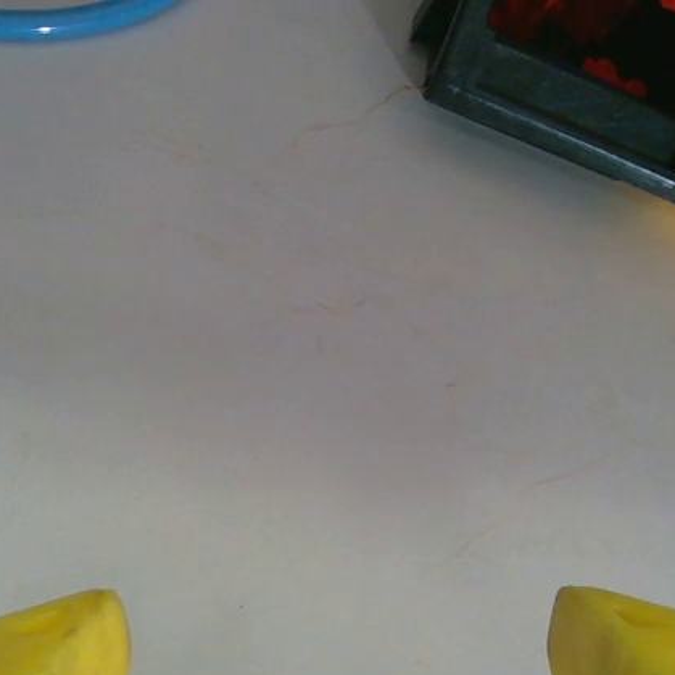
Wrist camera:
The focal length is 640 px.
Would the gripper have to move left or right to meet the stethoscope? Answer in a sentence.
I'm going with left.
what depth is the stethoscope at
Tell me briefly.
20.0 cm, roughly.
